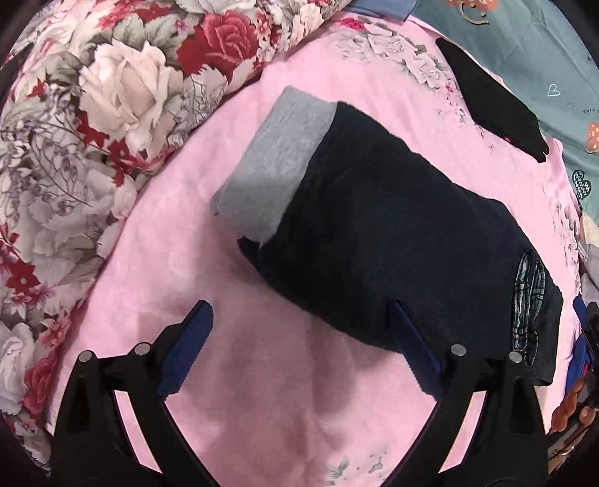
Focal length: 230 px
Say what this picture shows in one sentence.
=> A black gripper with blue pads is held over a dark folded piece of clothing on pink fabric, surrounded by other patterned cloths.
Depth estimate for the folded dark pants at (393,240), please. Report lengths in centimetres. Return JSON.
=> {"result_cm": 12.0}
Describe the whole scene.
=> A dark folded garment with a grey band at one end lies on pink fabric, with the two jaws of a black gripper with blue pads reaching in from the bottom. Fabric with red and white roses is on the left, and a teal printed cloth is at the top right. A smaller black piece of cloth lies near the teal one, and part of another mechanical device shows at the right edge.
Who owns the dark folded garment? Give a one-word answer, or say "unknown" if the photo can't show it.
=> Unknown
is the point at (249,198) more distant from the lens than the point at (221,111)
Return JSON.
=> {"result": false}
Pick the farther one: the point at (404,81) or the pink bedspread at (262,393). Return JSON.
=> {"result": "point at (404,81)"}
